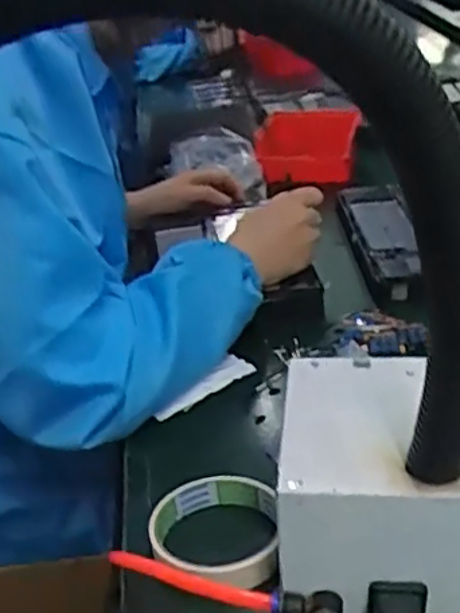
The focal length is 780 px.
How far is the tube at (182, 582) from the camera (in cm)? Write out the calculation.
Endpoints: (109, 558), (276, 608)
Physical size ≈ 9.9 cm
Apparent size = √((276 − 109)² + (608 − 558)²) = 174 px
Distance = focal length × physical size ÷ apparent size = 780 × 9.9 ÷ 174 = 44.4 cm
